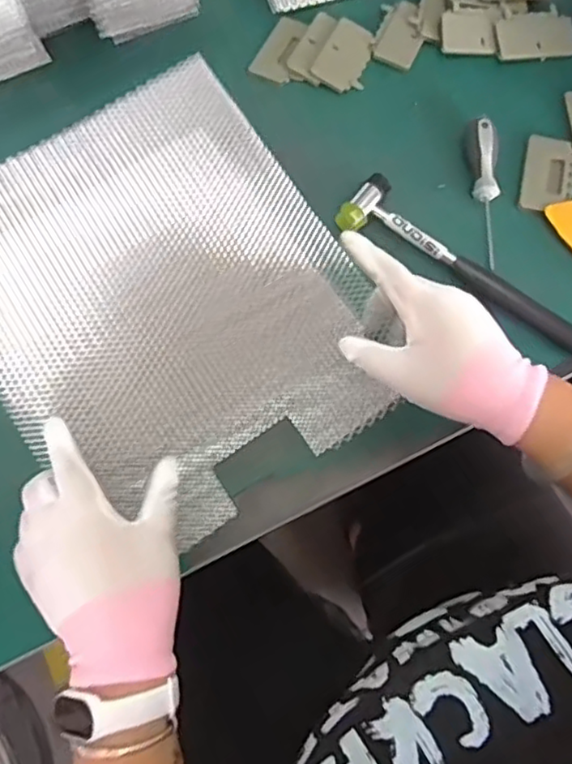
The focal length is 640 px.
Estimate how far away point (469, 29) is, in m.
0.677
